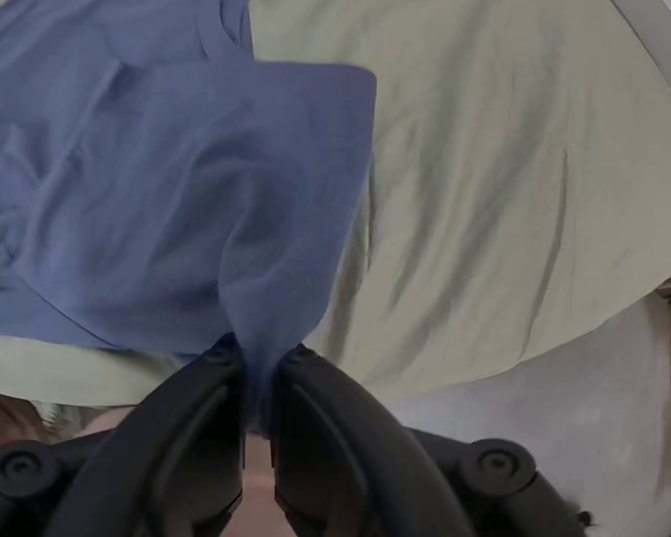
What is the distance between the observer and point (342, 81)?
0.17 metres

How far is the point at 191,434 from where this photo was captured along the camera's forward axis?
6.1 centimetres

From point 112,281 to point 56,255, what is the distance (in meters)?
0.05

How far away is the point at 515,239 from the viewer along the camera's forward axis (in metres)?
0.16

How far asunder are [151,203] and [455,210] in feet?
0.53

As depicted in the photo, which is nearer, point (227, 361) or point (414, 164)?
point (227, 361)

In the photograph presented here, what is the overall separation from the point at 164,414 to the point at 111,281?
117 millimetres

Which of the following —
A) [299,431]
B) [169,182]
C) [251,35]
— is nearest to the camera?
[299,431]

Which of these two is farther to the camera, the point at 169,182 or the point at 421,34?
the point at 421,34

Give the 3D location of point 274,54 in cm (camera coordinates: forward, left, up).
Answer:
(17.6, 3.4, 13.7)

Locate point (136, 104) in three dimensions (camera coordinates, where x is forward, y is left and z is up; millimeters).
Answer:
(159, 124, 102)

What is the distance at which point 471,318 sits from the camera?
0.16 m

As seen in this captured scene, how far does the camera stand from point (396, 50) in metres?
0.18

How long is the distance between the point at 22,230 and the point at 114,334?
10.4 cm

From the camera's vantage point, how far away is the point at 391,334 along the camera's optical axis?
0.525 ft

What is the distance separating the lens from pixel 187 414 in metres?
0.07

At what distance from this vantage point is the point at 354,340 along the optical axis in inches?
6.19

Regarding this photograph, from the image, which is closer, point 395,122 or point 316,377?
point 316,377

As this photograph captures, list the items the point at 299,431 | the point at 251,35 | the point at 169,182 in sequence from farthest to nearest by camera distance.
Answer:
the point at 251,35 → the point at 169,182 → the point at 299,431

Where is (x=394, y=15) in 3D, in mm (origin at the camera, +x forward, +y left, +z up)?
(183, -53, 173)

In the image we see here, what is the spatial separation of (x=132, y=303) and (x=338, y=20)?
0.23m

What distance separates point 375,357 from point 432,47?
193 mm

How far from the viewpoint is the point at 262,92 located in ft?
0.54
